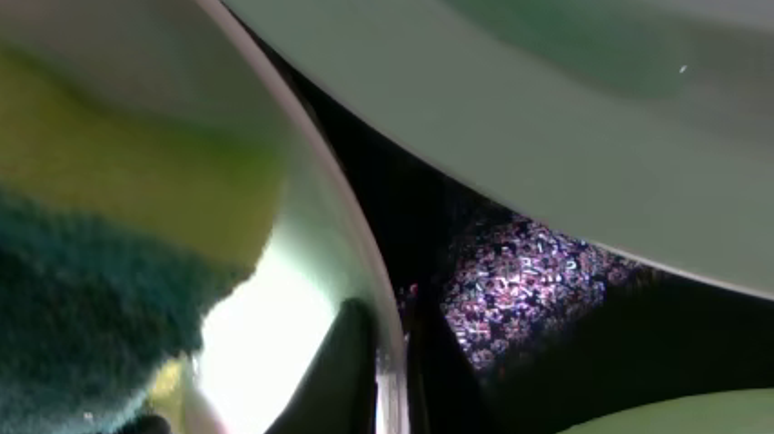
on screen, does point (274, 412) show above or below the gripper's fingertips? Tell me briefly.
In the image, point (274, 412) is below the gripper's fingertips.
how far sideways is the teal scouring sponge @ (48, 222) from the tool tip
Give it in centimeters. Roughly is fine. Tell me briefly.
Looks like 4 cm to the left.
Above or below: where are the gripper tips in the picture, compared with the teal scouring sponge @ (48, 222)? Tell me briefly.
The gripper tips appear below the teal scouring sponge @ (48, 222) in the picture.
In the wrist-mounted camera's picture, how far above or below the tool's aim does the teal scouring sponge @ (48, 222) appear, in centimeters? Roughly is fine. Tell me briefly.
3 cm up.
